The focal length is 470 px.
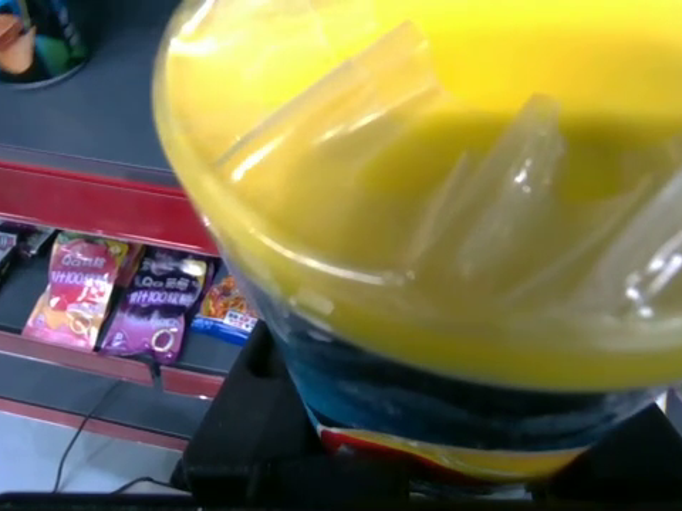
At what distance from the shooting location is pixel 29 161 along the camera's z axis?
0.974ft

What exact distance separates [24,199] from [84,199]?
0.04 meters

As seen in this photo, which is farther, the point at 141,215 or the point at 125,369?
the point at 125,369

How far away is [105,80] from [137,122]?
5.6 cm

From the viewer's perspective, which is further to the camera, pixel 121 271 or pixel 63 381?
pixel 63 381

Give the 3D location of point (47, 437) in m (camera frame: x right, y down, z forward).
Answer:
(-0.617, 0.386, 1.038)

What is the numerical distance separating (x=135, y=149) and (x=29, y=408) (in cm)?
98.5

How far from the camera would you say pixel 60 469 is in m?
1.01

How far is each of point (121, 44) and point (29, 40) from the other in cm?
6.2

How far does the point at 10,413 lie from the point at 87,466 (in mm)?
221

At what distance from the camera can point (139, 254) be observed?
737 mm

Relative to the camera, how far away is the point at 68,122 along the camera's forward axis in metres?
0.31

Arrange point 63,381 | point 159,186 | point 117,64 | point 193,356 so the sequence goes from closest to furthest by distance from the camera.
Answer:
point 159,186 → point 117,64 → point 193,356 → point 63,381

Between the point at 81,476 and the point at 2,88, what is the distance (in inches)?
36.10

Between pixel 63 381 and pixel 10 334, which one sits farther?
pixel 63 381

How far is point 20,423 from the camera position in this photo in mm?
1057

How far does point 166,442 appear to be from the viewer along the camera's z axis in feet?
3.25

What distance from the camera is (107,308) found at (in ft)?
2.28

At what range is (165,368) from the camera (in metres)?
0.66

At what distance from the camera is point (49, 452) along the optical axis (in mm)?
1027

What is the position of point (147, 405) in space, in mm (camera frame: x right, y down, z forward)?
(-405, 316, 1015)

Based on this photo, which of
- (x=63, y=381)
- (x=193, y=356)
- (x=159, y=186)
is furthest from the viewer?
(x=63, y=381)

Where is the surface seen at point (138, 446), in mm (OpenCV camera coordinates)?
(-420, 400, 1011)
